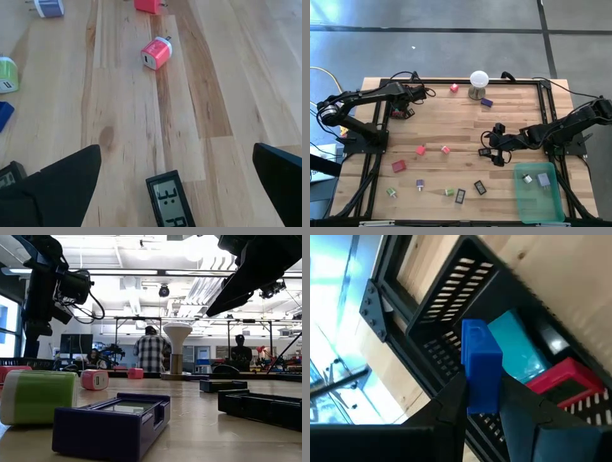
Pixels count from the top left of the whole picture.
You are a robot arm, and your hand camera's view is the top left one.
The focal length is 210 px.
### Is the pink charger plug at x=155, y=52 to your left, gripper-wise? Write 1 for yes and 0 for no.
1

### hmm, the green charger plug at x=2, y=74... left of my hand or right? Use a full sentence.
Relative to my fingers, the green charger plug at x=2, y=74 is on my left.

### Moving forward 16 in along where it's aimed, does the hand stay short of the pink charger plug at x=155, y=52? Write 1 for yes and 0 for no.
0

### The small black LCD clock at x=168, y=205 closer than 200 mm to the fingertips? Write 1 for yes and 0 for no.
1

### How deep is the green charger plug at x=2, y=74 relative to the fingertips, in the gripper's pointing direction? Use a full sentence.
The approach depth from the fingertips to the green charger plug at x=2, y=74 is about 6.1 in.

